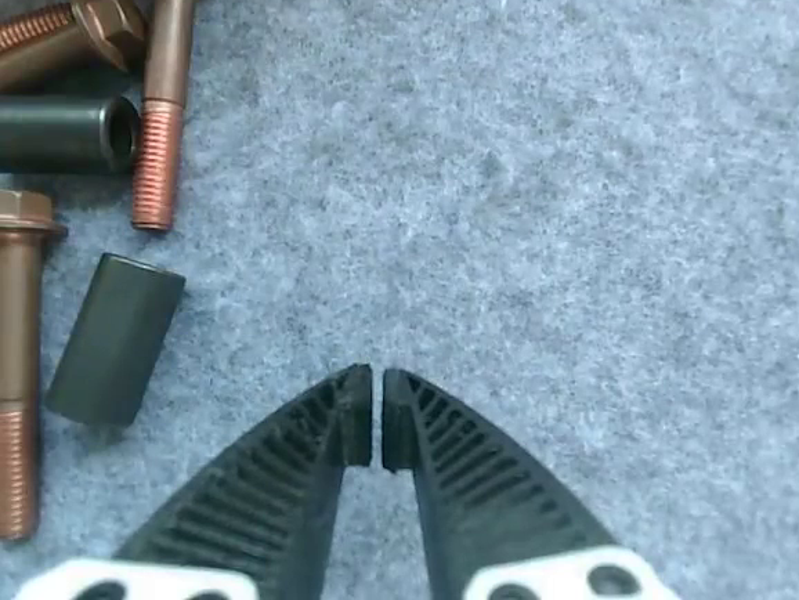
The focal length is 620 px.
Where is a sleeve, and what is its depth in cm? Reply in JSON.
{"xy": [118, 338], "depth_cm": 13.8}
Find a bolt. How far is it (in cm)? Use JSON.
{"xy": [165, 75], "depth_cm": 14.5}
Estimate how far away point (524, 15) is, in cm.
15.5
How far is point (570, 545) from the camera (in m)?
0.082
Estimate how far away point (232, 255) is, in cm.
15.1
